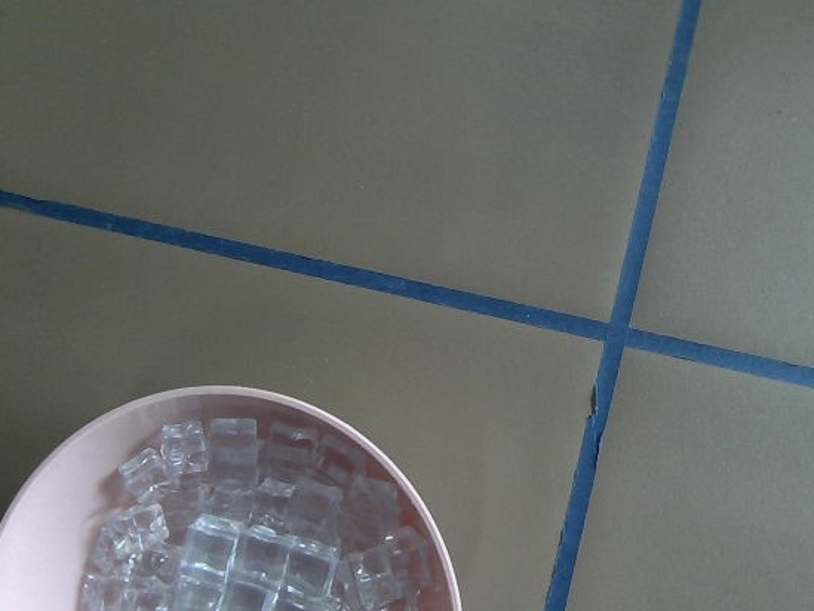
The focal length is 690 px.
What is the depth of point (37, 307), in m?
0.39
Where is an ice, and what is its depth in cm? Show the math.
Location: (235, 448)
Opposite edges: (233, 418), (233, 481)
Apparent span = 481 − 418 = 63 px
True span ≈ 2.9 cm
Distance from the camera = focal length × true span ÷ apparent span = 690 × 2.9 ÷ 63 = 31.8 cm
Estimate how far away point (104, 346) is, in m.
0.39
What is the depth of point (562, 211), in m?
0.37
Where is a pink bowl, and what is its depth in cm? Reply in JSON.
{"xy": [27, 599], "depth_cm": 30.5}
